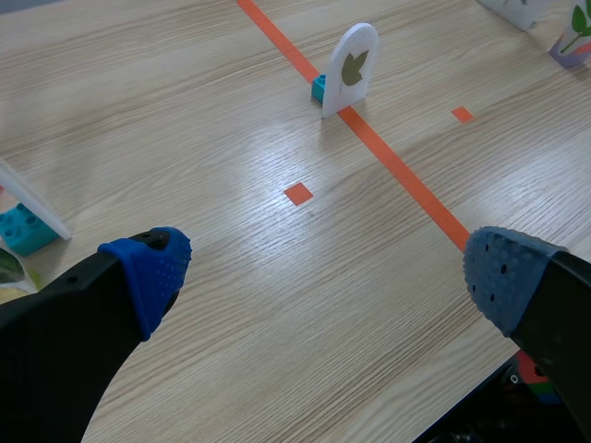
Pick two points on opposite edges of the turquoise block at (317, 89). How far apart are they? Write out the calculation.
True span ≈ 2.6 cm
Edges: (316, 101), (319, 75)
Apparent span = √((319 − 316)² + (101 − 75)²) = 26 px
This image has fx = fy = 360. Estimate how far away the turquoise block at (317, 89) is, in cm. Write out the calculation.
Depth = focal length × true span ÷ apparent span = 360 × 2.6 ÷ 26 = 36.0 cm
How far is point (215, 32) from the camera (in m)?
0.43
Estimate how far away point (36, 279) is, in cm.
27.3
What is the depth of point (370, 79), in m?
0.42
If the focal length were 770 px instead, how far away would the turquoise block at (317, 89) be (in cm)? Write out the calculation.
Depth = focal length × true span ÷ apparent span = 770 × 2.6 ÷ 26 = 77.0 cm
